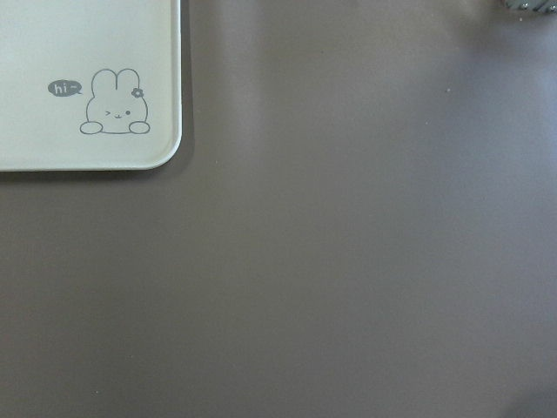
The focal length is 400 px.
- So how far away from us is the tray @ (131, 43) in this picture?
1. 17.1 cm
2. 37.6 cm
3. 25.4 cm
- 2.
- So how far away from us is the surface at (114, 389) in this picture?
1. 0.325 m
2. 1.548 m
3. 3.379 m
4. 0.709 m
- 1.
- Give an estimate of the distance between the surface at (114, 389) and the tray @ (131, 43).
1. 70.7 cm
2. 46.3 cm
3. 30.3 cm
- 3.
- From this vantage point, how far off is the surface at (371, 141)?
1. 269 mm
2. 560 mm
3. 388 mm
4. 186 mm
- 3.
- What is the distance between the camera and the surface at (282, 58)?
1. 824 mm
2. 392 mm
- 2.
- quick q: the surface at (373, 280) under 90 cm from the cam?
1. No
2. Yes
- 2.
